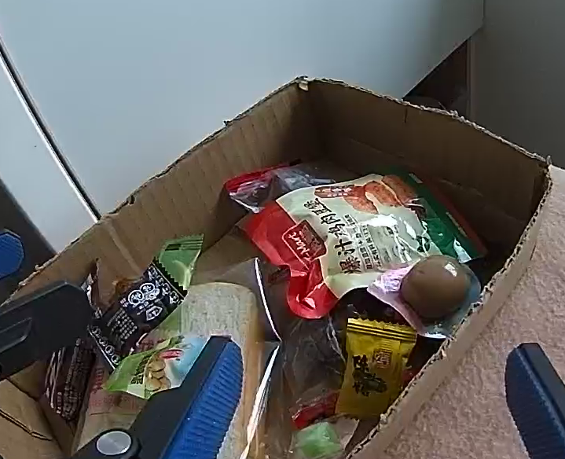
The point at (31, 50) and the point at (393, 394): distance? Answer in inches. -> 10.5
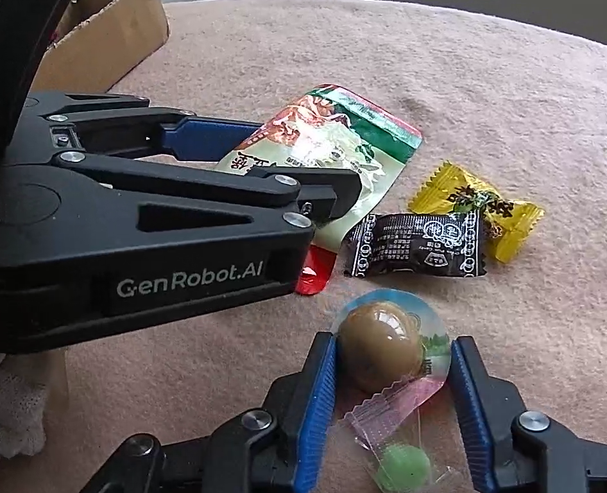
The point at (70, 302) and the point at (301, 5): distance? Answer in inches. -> 12.0
